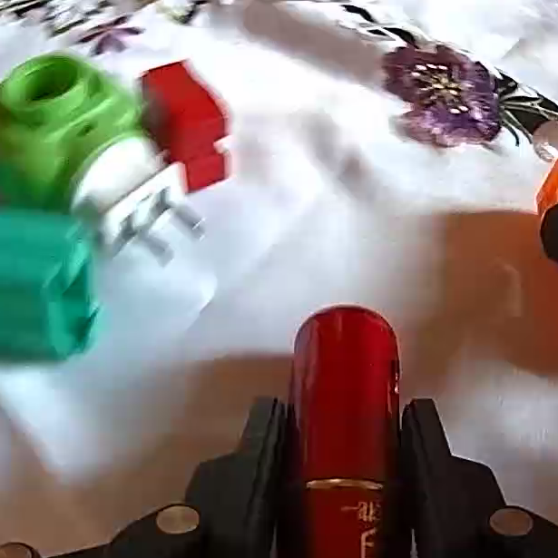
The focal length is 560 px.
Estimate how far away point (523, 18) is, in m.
0.276
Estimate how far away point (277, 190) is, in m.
0.179
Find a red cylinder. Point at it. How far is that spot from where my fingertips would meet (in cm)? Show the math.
Where the fingertips would meet: pixel (340, 413), depth ≈ 13.1 cm
Red cylinder: pixel (342, 524), depth ≈ 8.9 cm
Ahead = object depth − fingertip depth = 8.9 − 13.1 = -4.2 cm
Right of the fingertips ≈ 0.0 cm
Down from the fingertips ≈ 0.9 cm
Total distance = √(ahead² + right² + down²) = √((-4.2)² + 0.0² + 0.9²) = 4.3 cm
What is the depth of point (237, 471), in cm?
8.9
